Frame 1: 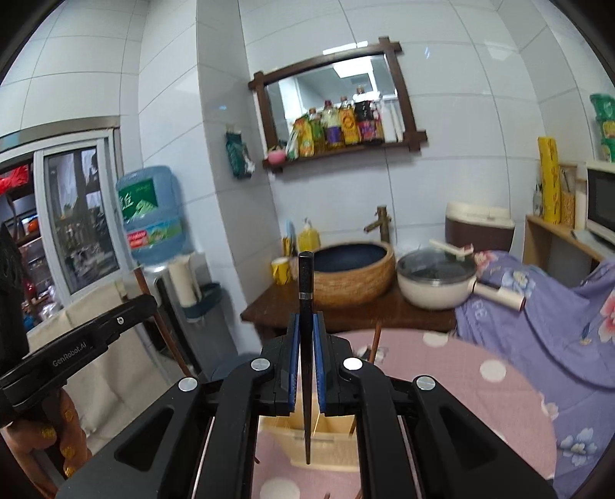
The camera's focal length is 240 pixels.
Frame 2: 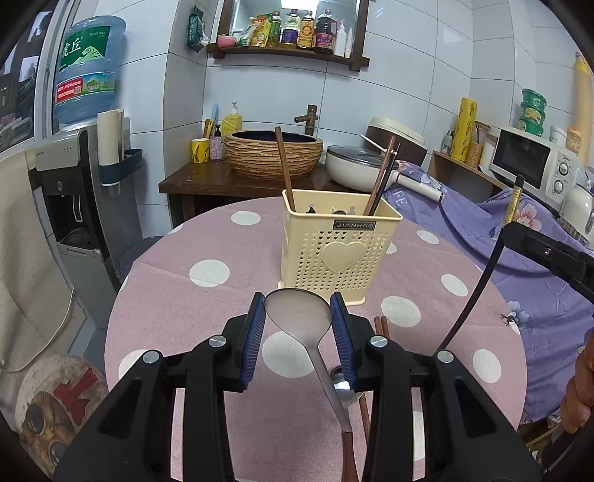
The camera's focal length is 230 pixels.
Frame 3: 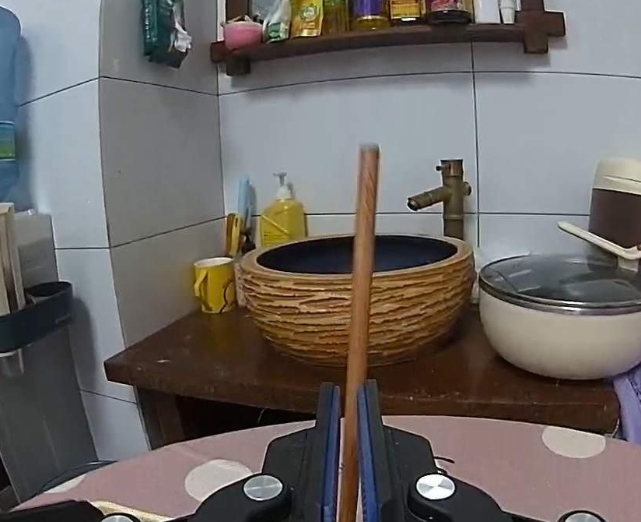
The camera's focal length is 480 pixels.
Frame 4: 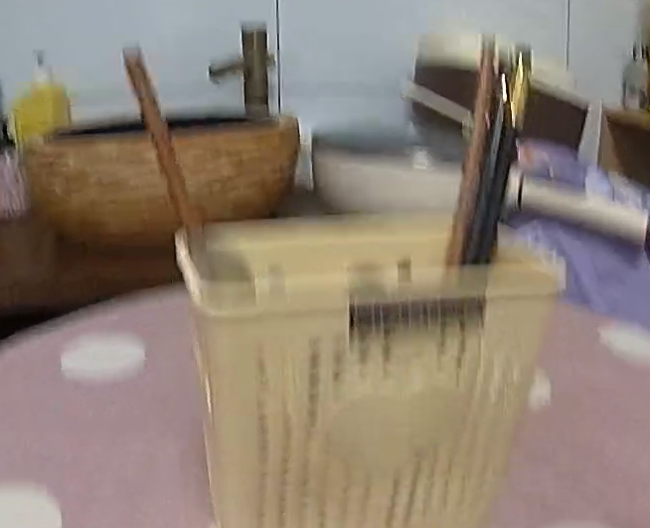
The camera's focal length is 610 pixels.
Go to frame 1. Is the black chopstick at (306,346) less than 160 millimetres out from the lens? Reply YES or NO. YES
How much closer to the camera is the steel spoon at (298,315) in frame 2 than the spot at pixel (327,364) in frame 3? 560 millimetres
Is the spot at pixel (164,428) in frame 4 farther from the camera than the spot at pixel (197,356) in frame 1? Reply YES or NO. NO
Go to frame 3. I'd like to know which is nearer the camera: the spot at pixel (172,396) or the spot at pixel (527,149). the spot at pixel (172,396)
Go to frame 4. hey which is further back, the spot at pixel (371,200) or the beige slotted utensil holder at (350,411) the spot at pixel (371,200)
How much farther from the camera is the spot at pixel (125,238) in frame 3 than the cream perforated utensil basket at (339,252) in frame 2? 546 millimetres
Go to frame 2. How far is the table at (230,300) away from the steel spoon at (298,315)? 228 millimetres
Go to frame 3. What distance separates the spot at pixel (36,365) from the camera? 774 millimetres
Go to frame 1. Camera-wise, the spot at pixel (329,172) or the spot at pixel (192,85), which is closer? the spot at pixel (192,85)
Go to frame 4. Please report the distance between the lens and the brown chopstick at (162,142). 235 millimetres
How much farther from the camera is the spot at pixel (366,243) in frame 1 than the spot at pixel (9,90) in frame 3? 267 millimetres
